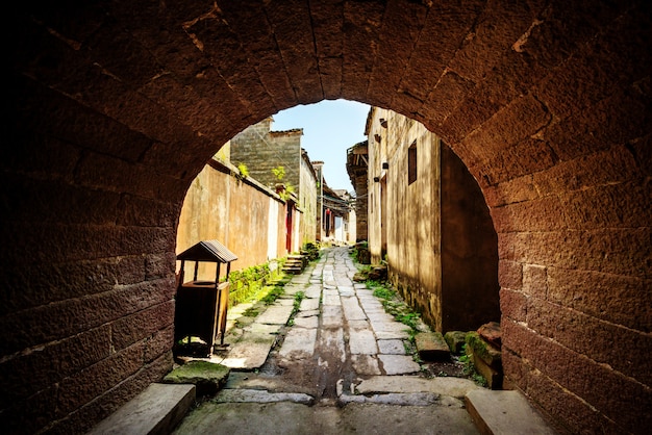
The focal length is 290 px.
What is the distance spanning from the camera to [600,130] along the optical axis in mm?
1466

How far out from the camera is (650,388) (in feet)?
4.53

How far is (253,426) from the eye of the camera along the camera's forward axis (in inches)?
85.7

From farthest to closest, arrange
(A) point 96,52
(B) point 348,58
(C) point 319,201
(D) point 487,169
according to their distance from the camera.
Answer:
(C) point 319,201, (D) point 487,169, (B) point 348,58, (A) point 96,52

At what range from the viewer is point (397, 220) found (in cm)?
731

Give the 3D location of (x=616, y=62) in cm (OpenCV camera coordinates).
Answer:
(123, -66, 123)

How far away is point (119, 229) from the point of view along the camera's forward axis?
2092 mm

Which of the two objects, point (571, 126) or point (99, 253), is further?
point (99, 253)

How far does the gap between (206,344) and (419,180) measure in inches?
163

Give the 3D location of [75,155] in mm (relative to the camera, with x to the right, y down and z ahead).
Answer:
(-1411, -349, 1631)

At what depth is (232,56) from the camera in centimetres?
170

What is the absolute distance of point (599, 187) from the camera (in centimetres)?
161

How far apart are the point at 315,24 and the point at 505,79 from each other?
3.63 feet

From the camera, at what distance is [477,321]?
397 cm

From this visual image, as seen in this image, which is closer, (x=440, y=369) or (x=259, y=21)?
(x=259, y=21)

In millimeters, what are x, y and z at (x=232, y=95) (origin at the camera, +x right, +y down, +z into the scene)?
(-664, -872, 2062)

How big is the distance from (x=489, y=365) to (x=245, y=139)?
17.8m

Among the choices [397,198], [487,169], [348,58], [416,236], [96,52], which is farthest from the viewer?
[397,198]

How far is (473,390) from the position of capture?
234cm

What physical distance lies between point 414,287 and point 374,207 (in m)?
7.07

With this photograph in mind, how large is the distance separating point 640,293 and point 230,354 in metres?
3.66

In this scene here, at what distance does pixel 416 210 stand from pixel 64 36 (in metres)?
5.07
